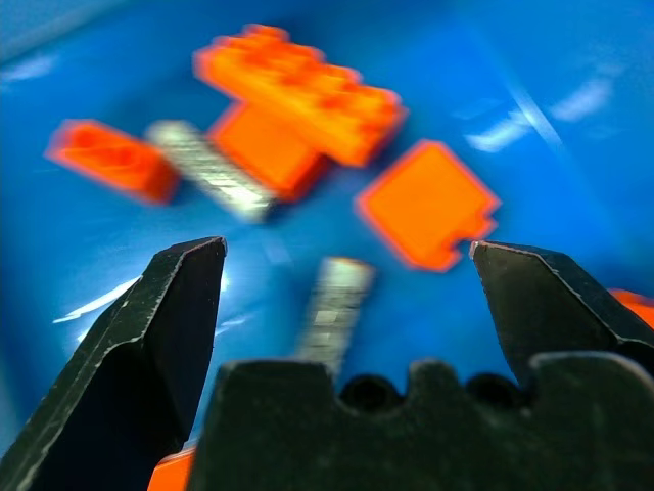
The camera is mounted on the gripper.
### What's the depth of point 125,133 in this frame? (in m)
0.14

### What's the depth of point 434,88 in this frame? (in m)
0.14

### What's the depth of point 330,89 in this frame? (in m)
0.12

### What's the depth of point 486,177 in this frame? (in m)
0.13

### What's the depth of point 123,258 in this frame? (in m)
0.13

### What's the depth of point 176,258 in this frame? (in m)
0.08

